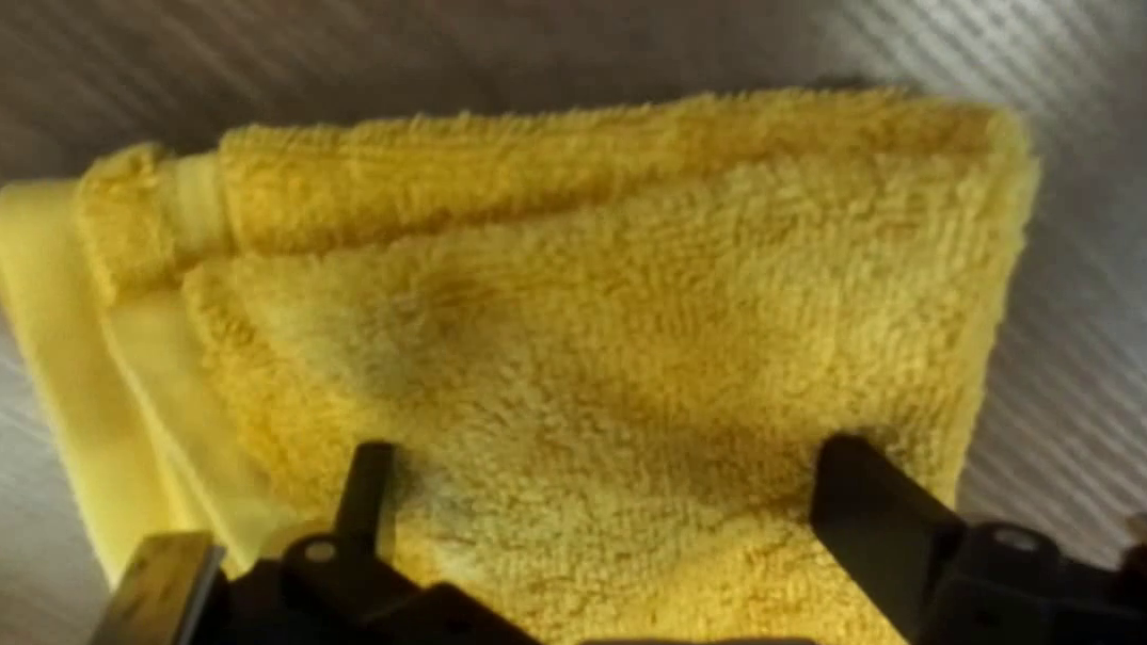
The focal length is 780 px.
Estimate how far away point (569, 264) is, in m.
0.141
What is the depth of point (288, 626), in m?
0.111
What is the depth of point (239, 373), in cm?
15.0
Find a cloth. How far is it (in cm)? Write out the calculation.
Pixel: (625, 340)
Endpoints: (18, 342), (984, 379)
Span in the image = √((984 − 18)² + (379 − 342)²) = 967 px
Real span ≈ 18.3 cm
Depth = focal length × real span / span in the image = 780 × 18.3 / 967 = 14.8 cm
